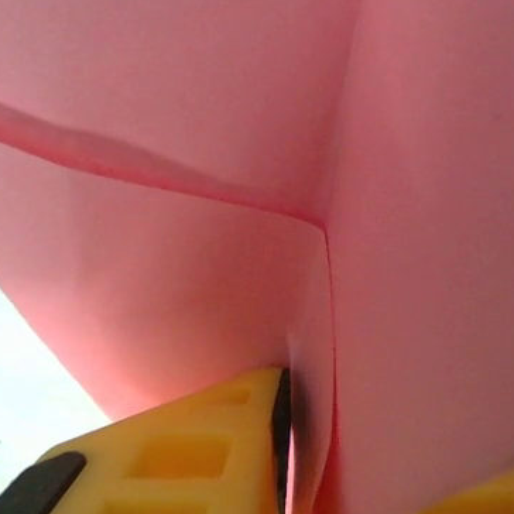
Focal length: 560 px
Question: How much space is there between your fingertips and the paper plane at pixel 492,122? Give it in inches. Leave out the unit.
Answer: 2.3

